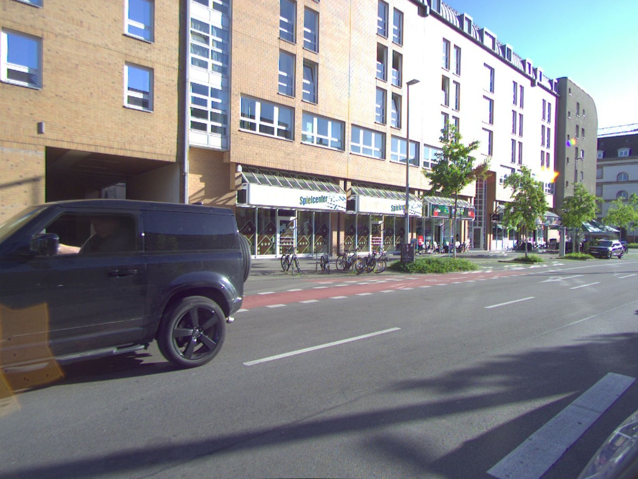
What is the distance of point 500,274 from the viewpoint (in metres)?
17.3

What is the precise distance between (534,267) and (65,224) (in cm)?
2250

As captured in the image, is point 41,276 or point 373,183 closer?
point 41,276

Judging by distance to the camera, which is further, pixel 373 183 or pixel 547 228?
pixel 547 228

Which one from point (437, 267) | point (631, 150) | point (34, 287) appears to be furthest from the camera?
point (631, 150)

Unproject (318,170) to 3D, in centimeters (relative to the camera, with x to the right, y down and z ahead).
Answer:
(-3, -375, 2239)

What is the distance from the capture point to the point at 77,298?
3788 millimetres

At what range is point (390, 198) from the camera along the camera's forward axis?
85.2 feet

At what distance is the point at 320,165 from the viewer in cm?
2247

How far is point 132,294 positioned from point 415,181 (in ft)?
86.8

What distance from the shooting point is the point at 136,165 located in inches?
742

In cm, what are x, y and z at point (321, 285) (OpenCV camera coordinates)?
(7, 138, 1237)

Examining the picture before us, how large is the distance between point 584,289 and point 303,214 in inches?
568

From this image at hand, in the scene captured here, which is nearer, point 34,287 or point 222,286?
point 34,287

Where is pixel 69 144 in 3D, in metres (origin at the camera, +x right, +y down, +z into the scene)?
(-9.17, -3.37, 14.30)

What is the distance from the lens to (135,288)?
162 inches

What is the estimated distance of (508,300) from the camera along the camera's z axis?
31.4 feet

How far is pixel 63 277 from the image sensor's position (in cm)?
371

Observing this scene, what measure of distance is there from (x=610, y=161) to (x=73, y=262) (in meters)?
89.8

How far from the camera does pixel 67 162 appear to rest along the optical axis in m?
18.0

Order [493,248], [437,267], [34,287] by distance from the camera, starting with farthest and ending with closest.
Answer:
[493,248], [437,267], [34,287]

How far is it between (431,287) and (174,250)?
927cm

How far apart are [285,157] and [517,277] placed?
1217 cm
